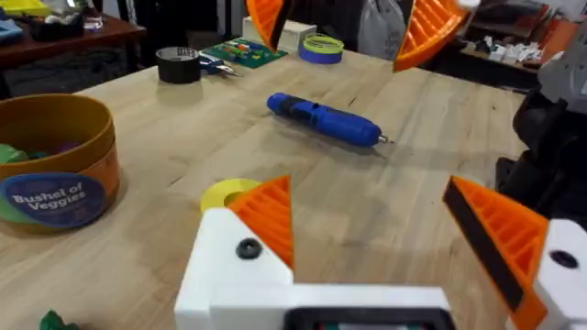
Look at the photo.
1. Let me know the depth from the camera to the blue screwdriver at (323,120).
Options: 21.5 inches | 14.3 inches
21.5 inches
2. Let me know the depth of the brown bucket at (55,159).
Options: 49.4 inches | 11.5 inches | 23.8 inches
11.5 inches
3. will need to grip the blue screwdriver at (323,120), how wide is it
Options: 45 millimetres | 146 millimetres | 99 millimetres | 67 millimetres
45 millimetres
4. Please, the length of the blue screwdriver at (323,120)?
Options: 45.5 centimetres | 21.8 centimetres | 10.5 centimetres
21.8 centimetres
